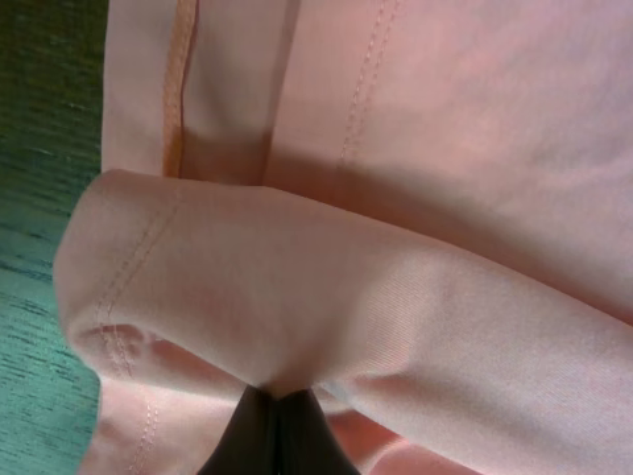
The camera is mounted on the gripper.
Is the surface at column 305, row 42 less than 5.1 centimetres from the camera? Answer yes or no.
No.
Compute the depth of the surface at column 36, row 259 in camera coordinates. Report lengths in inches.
4.2 inches.
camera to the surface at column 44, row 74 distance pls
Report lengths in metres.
0.094 metres.
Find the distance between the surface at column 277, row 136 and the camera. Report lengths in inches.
3.8 inches.
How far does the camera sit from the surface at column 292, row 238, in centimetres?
9.3 centimetres.
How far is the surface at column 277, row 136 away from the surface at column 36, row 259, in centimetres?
7.2 centimetres.
